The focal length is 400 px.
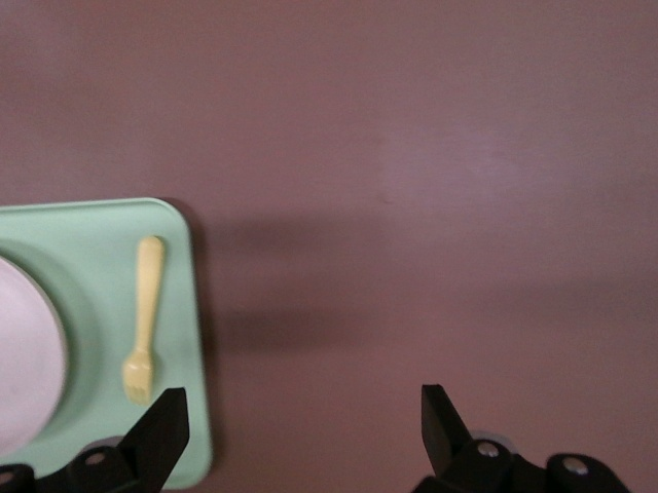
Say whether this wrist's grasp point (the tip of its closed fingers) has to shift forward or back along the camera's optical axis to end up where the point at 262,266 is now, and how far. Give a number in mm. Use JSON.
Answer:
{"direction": "forward", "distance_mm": 183}

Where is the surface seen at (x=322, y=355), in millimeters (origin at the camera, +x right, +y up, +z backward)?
(-8, -96, -353)

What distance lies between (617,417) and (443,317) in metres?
0.17

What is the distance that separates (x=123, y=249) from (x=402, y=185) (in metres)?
0.25

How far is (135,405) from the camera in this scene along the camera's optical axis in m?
0.37

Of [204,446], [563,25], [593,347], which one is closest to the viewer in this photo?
[563,25]

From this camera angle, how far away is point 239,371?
361mm

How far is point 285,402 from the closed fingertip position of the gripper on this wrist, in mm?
216

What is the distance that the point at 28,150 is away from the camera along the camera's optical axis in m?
0.35

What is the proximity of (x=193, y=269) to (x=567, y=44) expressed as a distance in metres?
0.36

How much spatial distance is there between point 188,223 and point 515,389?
320mm

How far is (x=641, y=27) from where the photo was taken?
30.3 centimetres

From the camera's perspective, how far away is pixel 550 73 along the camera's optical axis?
1.022 ft

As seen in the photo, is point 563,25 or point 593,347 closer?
point 563,25

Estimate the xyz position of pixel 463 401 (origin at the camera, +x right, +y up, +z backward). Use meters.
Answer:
(0.116, -0.135, -0.349)

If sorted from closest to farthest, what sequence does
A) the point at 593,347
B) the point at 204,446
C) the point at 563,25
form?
the point at 563,25
the point at 593,347
the point at 204,446

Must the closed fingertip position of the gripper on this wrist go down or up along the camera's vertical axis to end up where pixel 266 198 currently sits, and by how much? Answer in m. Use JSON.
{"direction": "up", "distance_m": 0.102}

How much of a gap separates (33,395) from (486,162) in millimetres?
464

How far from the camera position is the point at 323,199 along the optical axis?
33.6 centimetres

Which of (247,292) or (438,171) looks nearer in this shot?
(438,171)

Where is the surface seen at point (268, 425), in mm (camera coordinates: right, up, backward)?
(-58, -164, -365)

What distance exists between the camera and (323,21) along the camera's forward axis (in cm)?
31.9

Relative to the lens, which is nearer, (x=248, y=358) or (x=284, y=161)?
(x=284, y=161)

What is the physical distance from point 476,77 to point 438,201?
0.10m

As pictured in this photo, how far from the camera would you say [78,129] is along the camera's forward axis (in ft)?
1.13

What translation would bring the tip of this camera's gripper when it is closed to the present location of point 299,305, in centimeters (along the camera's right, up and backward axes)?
(-1.7, 0.9, -18.5)

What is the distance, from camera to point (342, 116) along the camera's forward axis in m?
0.33
